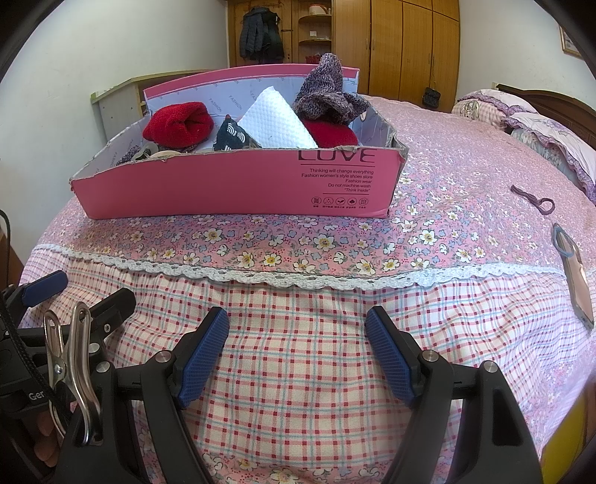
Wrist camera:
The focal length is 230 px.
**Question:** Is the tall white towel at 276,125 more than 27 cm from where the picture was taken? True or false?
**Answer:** False.

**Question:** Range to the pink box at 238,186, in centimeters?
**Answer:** 13.2 cm.

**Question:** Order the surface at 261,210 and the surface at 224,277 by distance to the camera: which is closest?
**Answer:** The surface at 224,277.

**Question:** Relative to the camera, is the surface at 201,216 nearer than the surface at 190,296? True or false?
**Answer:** False.

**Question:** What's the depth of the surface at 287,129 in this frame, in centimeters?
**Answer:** 14.6 cm.

